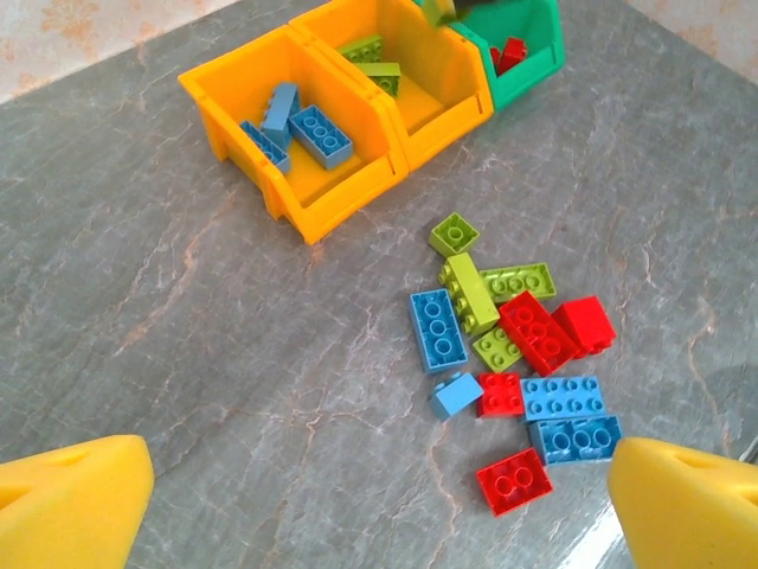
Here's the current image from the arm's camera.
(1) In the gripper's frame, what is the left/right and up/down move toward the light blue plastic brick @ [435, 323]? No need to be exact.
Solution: The gripper should go 4 cm right and 12 cm down.
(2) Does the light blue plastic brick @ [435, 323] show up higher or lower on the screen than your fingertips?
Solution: The light blue plastic brick @ [435, 323] is higher in the 2D image.
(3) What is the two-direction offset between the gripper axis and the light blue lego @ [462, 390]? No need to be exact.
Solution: To line the gripper up with the light blue lego @ [462, 390] in its own frame, it should move 6 cm right and 15 cm down.
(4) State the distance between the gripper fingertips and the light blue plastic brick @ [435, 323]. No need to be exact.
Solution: The gap is 29 cm.
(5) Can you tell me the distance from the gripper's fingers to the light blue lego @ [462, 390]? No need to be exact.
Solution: 26 cm in a straight line.
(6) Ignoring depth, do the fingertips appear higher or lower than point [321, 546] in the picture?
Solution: The fingertips are higher in the picture.
